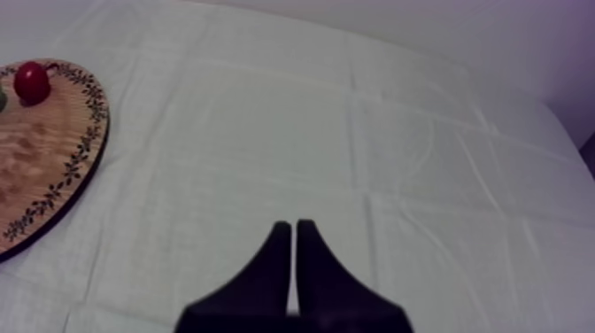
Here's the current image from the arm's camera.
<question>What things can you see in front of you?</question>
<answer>A round wooden board, a small round red item, part of a green item, a white cloth and dark gripper fingers</answer>
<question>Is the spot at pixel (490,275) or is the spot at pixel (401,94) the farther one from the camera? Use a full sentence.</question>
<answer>From the camera's viewpoint, the farther of the spot at pixel (490,275) and the spot at pixel (401,94) is the spot at pixel (401,94).</answer>
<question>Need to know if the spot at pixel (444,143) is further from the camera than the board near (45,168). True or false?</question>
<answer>True</answer>
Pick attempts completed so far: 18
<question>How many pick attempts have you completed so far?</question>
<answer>I have completed 18 pick attempts so far.</answer>
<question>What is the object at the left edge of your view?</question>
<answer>A round wooden board with a leafy border</answer>
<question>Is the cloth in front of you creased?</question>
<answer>Yes, it has visible creases.</answer>
